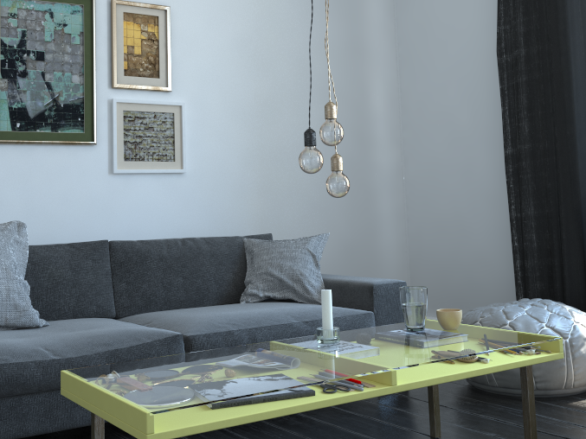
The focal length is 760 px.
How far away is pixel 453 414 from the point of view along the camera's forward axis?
3154 mm

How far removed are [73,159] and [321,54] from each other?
1.79 metres

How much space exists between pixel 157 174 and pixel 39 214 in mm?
682

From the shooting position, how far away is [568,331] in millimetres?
3335

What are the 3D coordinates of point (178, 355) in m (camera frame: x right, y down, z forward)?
(-1.42, 1.68, 9.71)

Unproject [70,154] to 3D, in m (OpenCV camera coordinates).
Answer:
(-1.17, -0.34, 3.96)

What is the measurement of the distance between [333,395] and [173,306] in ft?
6.34

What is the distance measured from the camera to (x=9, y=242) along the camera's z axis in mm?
3272

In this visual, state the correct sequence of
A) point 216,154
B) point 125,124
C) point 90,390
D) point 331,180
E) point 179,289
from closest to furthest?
point 90,390 → point 331,180 → point 179,289 → point 125,124 → point 216,154

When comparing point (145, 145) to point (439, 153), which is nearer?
point (145, 145)

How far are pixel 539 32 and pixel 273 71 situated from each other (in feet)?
5.19

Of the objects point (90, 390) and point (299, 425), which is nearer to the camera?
point (90, 390)

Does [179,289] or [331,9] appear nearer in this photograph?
[179,289]

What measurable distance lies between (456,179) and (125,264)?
222 centimetres

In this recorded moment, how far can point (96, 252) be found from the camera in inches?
144

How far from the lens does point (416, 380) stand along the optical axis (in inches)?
83.7

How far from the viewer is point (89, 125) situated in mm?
4003

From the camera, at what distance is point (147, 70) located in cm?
420

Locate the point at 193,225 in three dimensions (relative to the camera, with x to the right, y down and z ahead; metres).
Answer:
(-0.57, 0.03, 4.35)

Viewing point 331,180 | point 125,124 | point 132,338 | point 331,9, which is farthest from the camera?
point 331,9

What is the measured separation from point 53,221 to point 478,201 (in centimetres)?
250

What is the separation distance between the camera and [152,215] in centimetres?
421

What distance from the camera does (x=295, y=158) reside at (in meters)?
4.75
